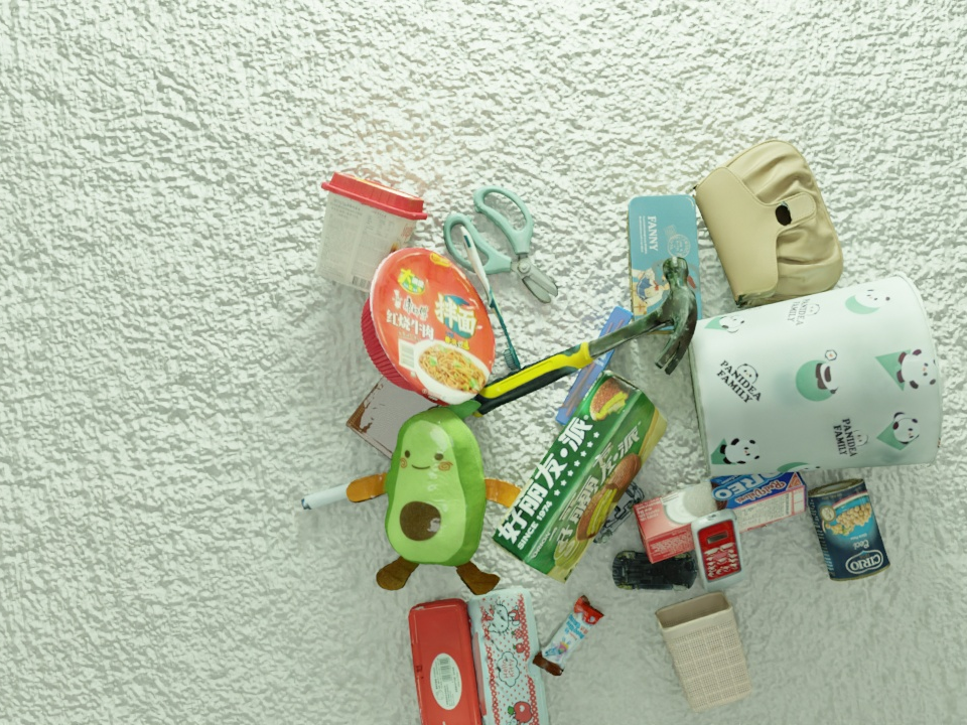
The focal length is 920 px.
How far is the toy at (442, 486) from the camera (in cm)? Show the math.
Edges: (473, 400), (473, 593)
Real span ≈ 23.1 cm
Apparent span = 593 - 400 = 193 px
Distance = focal length × real span / apparent span = 920 × 23.1 / 193 = 110.1 cm
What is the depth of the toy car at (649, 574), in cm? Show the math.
Edges: (611, 569), (697, 571)
Real span ≈ 10.7 cm
Apparent span = √((697 - 611)² + (571 - 569)²) = 86 px
Distance = focal length × real span / apparent span = 920 × 10.7 / 86 = 114.5 cm
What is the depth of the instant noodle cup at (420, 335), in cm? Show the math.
Edges: (430, 249), (430, 400)
Real span ≈ 18.0 cm
Apparent span = 400 - 249 = 151 px
Distance = focal length × real span / apparent span = 920 × 18.0 / 151 = 109.7 cm
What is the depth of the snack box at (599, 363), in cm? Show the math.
Edges: (625, 308), (561, 425)
Real span ≈ 16.3 cm
Apparent span = √((625 - 561)² + (425 - 308)²) = 133 px
Distance = focal length × real span / apparent span = 920 × 16.3 / 133 = 112.8 cm
